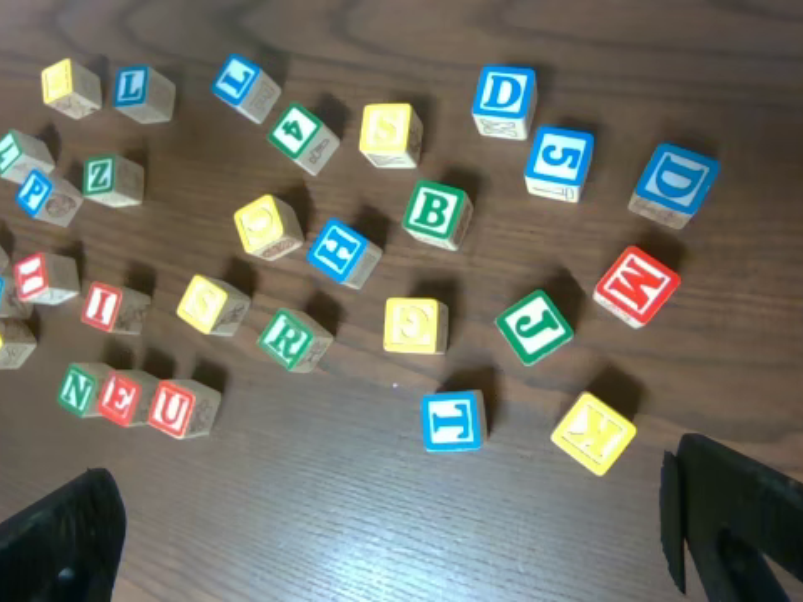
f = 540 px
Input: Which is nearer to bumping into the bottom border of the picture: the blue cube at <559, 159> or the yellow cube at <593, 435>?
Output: the yellow cube
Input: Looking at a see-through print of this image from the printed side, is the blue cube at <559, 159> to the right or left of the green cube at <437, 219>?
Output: right
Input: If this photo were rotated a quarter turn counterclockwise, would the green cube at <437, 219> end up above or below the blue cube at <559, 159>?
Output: below
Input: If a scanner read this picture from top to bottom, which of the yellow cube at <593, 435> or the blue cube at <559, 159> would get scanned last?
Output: the yellow cube
